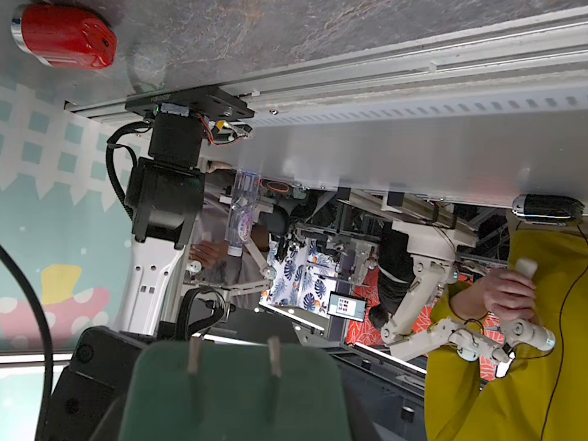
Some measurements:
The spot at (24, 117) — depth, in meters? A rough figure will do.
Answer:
Somewhere near 0.62 meters.
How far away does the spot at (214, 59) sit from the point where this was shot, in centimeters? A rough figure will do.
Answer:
Approximately 33 centimeters.
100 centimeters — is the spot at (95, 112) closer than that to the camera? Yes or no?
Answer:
Yes
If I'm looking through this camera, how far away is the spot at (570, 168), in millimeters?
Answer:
It's 453 millimeters away.
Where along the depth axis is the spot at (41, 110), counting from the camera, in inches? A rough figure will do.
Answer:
25 inches or so.
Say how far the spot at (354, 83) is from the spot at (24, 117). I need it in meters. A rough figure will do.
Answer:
It comes to 0.58 meters.
